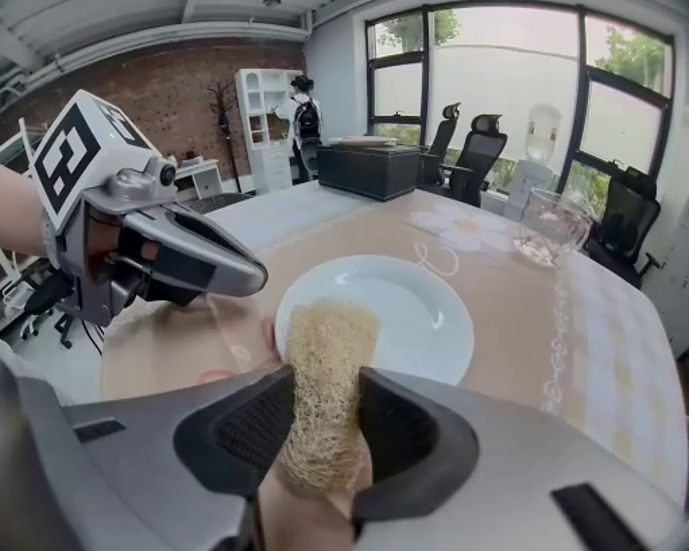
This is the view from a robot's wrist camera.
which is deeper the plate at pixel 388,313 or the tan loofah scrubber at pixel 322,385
The plate
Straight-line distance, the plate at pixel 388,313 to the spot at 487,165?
165 cm
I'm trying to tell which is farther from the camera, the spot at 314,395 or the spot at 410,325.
The spot at 410,325
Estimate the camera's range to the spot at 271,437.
7 cm
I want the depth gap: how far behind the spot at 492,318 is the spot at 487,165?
104 cm
